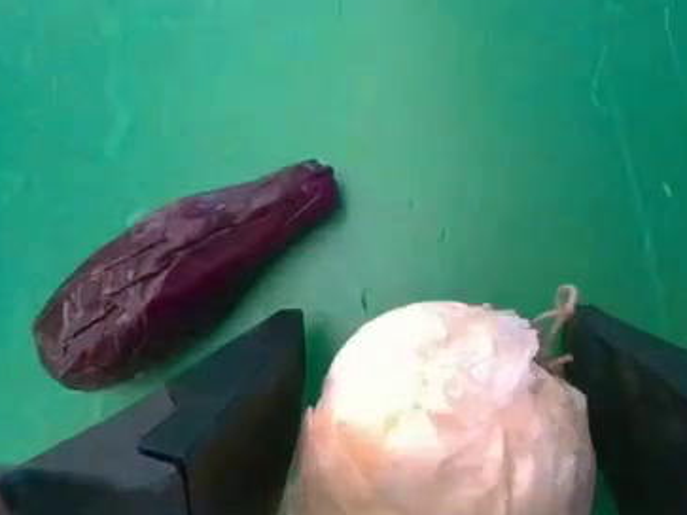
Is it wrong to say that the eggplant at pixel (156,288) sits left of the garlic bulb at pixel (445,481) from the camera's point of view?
no
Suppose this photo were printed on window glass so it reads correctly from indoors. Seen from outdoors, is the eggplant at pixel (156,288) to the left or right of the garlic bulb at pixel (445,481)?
right
